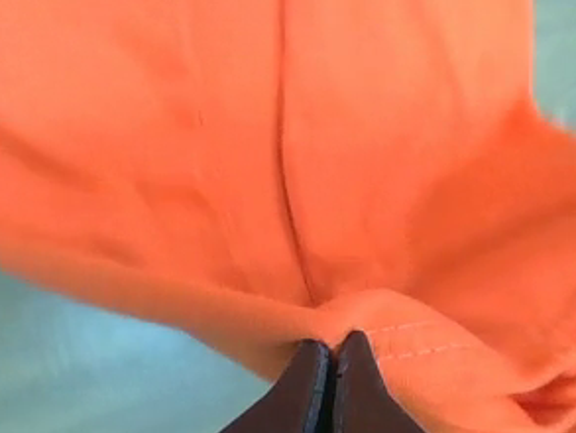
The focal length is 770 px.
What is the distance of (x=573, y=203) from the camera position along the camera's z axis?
233 millimetres

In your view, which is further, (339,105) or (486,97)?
(486,97)

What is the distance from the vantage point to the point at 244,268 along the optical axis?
267 mm

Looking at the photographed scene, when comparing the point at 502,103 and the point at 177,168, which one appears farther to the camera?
the point at 502,103

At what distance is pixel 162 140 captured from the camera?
0.832 ft

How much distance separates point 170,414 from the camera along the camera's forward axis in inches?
10.34

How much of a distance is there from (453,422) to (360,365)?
6.6 cm

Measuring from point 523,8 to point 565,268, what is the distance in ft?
0.51

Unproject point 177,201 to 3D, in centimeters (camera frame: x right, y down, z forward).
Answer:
(-3.5, -0.5, 25.7)

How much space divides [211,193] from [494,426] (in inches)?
4.92

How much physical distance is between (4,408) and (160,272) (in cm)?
6.1

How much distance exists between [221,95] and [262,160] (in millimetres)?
26

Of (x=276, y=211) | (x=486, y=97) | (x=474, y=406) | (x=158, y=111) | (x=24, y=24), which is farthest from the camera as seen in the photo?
(x=486, y=97)

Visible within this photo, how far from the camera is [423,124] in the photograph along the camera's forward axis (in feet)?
0.98

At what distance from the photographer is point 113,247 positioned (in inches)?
9.60

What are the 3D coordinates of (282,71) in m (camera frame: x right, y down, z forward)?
(-0.001, -0.050, 0.271)

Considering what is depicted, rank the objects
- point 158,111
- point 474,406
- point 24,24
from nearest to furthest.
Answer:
point 474,406 < point 24,24 < point 158,111

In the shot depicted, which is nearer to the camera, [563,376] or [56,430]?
[563,376]

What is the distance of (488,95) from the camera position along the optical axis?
31.4 cm

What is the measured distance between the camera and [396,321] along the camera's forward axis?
156 millimetres

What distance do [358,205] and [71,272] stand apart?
0.345ft

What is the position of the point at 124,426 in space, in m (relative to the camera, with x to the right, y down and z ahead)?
(-0.053, 0.069, 0.256)

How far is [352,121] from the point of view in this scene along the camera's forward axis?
284mm
